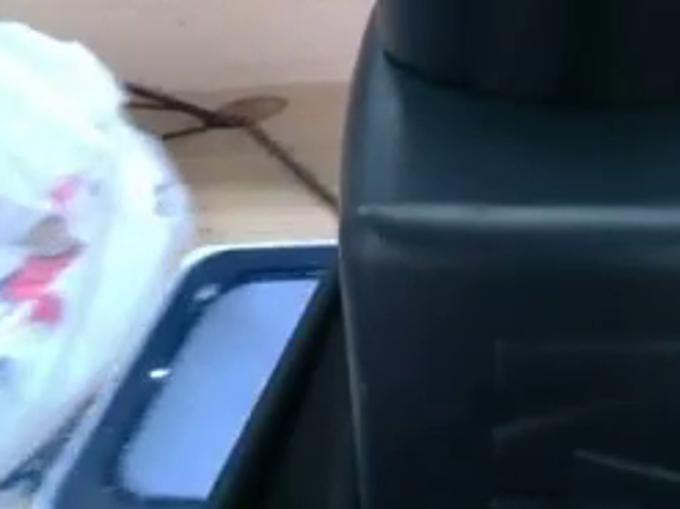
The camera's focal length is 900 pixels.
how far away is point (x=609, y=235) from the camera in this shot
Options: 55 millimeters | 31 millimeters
55 millimeters

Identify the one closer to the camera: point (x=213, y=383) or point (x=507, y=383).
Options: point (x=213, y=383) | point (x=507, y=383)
point (x=507, y=383)

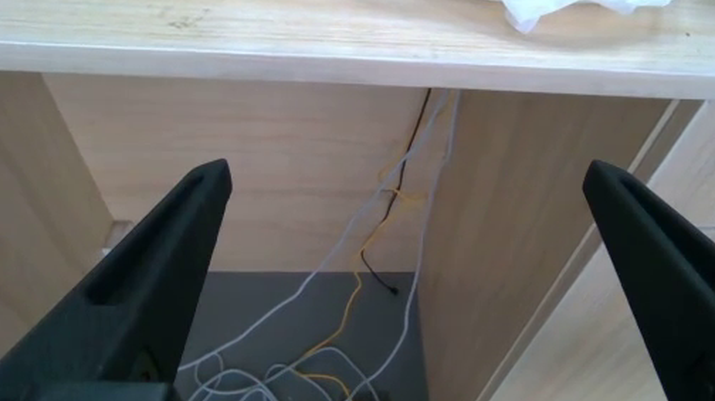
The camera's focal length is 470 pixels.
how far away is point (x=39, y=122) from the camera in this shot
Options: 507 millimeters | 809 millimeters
809 millimeters

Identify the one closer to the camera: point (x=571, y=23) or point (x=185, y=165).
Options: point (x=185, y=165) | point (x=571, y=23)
point (x=571, y=23)

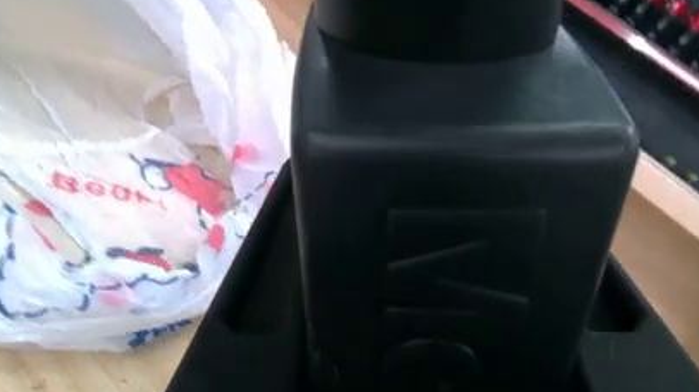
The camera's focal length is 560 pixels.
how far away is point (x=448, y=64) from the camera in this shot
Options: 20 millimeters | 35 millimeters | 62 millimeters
62 millimeters

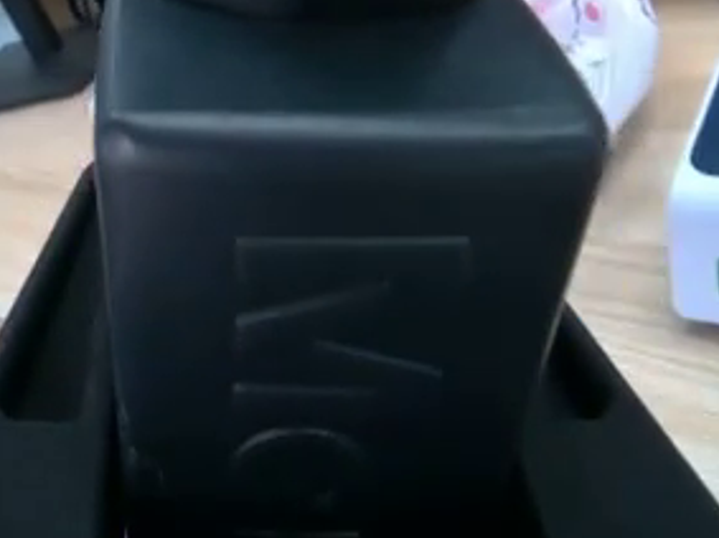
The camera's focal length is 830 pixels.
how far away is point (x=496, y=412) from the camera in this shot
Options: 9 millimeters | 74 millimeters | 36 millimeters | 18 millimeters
74 millimeters

